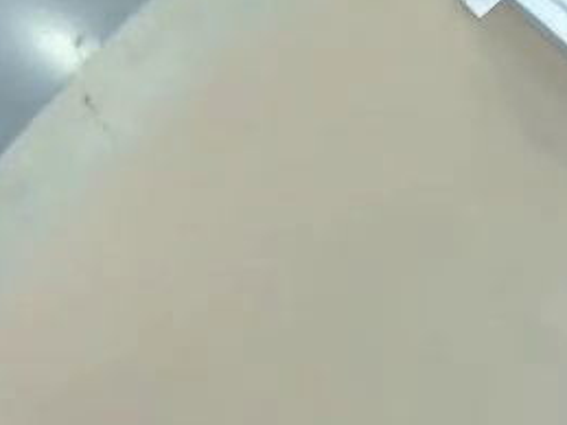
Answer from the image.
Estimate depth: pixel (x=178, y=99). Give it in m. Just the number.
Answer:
0.530
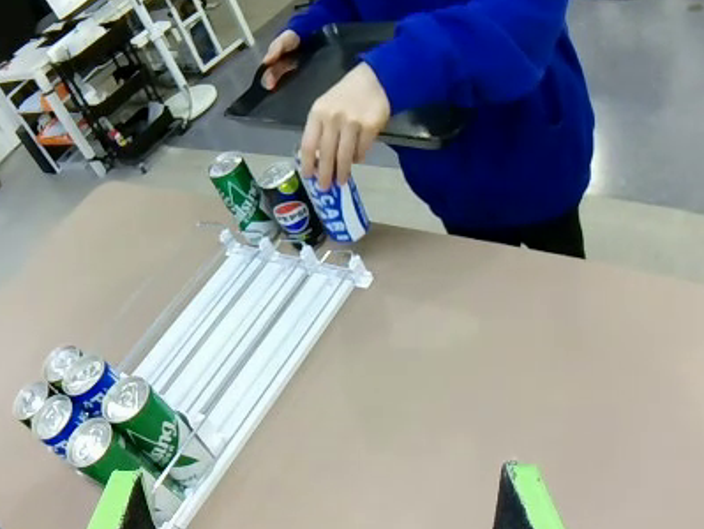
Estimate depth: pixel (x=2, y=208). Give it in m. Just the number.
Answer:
3.581
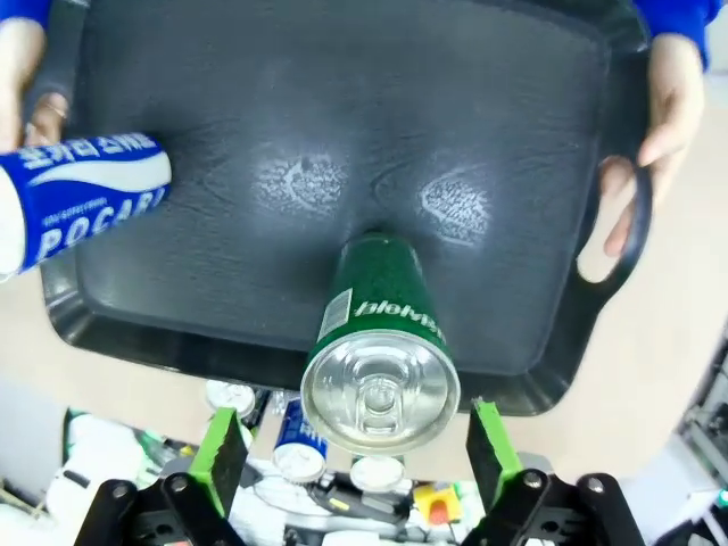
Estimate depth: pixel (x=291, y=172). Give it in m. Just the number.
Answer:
0.293
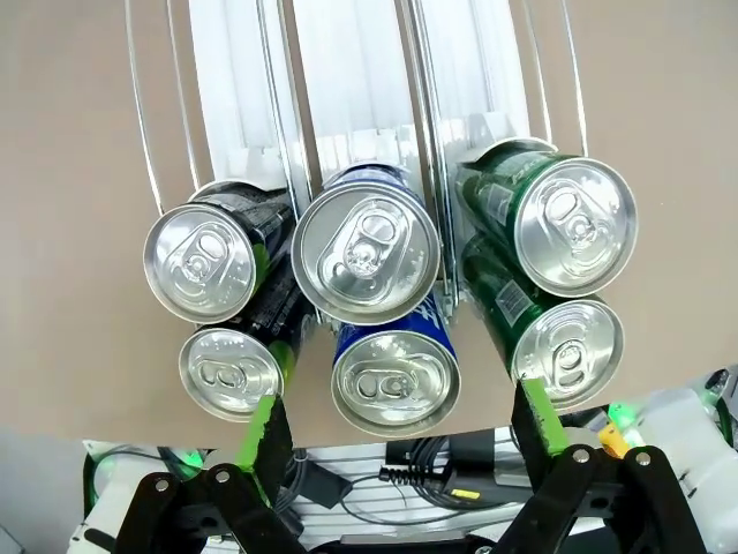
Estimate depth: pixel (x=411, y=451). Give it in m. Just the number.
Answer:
0.512
